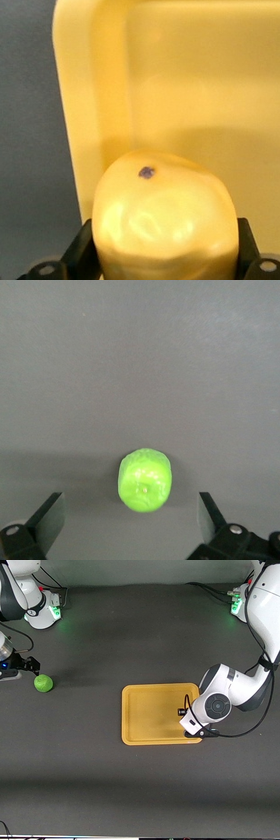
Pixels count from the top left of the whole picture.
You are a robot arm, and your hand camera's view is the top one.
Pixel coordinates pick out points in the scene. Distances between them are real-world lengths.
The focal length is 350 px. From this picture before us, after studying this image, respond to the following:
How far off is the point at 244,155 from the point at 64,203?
10.9 centimetres

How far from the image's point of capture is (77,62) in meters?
0.149

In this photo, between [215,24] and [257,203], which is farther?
[257,203]

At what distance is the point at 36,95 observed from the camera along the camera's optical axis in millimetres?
190

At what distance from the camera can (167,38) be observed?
0.164m

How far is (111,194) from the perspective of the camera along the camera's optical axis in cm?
13.0

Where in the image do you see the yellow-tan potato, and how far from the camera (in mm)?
(163, 240), 121 mm

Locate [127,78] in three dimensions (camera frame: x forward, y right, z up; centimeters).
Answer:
(17.0, -0.5, 3.0)

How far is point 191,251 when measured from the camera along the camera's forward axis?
0.122m

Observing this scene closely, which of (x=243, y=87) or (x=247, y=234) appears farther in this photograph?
(x=243, y=87)

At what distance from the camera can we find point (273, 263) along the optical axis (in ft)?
0.372

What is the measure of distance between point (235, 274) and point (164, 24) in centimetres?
11.2

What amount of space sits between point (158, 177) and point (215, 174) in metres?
0.072

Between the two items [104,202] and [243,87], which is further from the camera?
[243,87]

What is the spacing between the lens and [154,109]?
0.179m

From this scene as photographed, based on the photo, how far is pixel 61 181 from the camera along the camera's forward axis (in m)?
0.211

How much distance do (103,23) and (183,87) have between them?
1.94 inches

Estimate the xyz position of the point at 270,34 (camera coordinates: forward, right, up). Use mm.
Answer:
(157, 61, 50)
